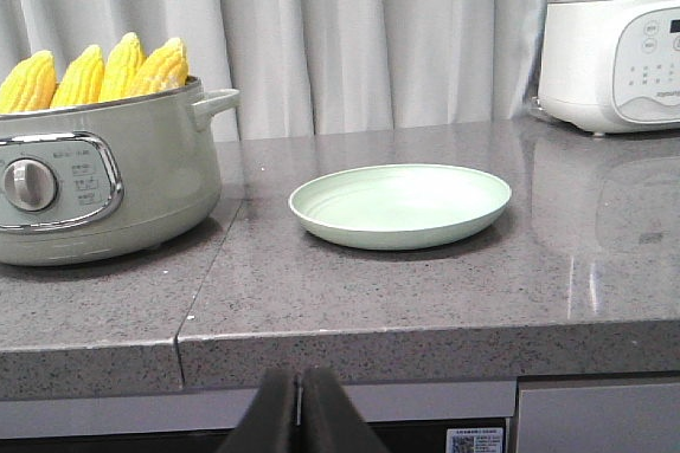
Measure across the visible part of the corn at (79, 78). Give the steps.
Physical span: about 4.2 cm
Edges: (65, 72), (101, 87)
Span in the image = sqrt((101 - 65)^2 + (87 - 72)^2) = 39 px
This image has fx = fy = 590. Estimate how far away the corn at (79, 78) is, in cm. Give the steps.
Depth = focal length * physical span / span in the image = 590 * 4.2 / 39 = 63.5 cm
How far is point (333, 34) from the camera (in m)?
0.91
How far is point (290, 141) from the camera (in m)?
0.93
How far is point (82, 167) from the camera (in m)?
0.45
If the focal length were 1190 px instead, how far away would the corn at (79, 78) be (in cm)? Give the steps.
Depth = focal length * physical span / span in the image = 1190 * 4.2 / 39 = 128.2 cm
